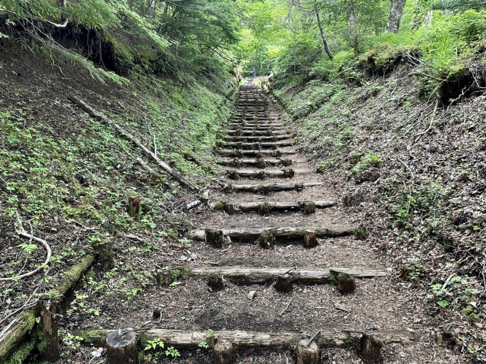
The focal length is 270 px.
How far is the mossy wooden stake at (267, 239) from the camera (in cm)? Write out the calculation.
Endpoints: (267, 229), (267, 248)
True size ≈ 29.2 cm
Size in the image = 248 − 229 = 19 px
Distance = focal length × true size ÷ size in the image = 270 × 29.2 ÷ 19 = 414.9 cm
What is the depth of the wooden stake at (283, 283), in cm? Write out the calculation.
Endpoints: (285, 273), (285, 292)
True size ≈ 23.1 cm
Size in the image = 292 − 273 = 19 px
Distance = focal length × true size ÷ size in the image = 270 × 23.1 ÷ 19 = 328.3 cm
